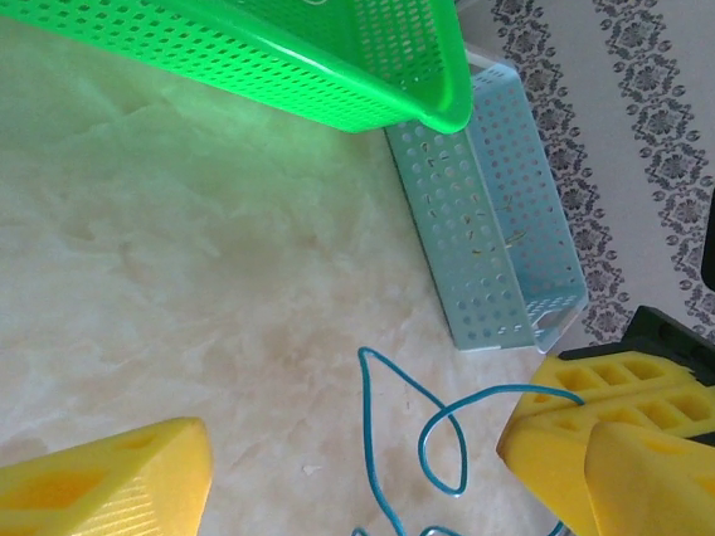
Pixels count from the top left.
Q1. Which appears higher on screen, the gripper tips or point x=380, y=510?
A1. the gripper tips

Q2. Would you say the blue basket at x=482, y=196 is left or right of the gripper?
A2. right

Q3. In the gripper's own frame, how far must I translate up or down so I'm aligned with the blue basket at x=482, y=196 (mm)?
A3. down by 62

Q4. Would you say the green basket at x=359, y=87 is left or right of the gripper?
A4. left

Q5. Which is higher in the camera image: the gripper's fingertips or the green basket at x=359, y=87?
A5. the green basket at x=359, y=87

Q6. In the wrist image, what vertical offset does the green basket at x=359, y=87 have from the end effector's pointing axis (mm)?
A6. up by 39

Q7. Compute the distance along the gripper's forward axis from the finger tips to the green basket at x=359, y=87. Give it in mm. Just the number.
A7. 227

